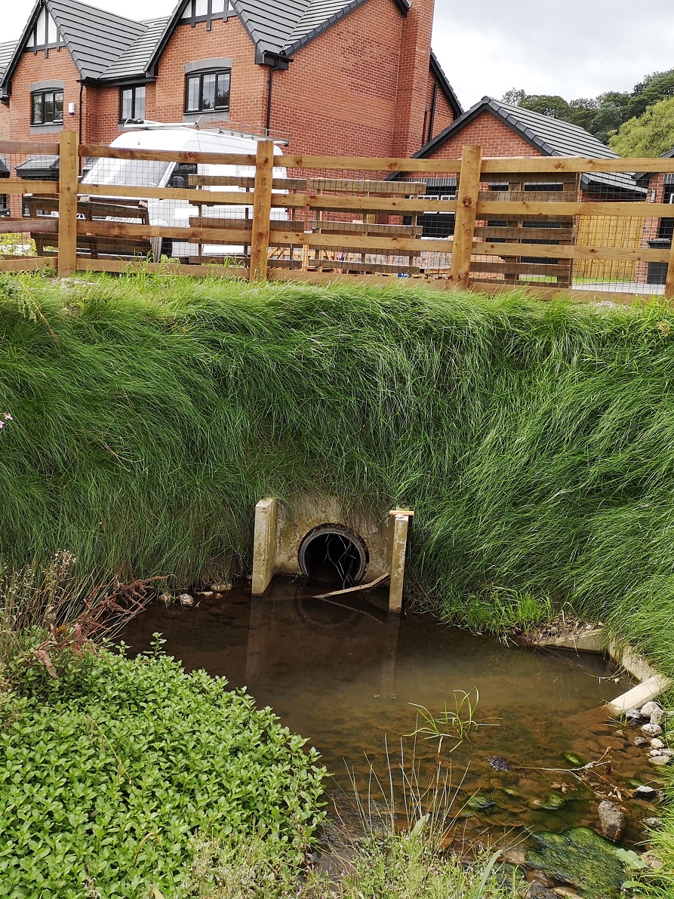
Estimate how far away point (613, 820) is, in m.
4.387
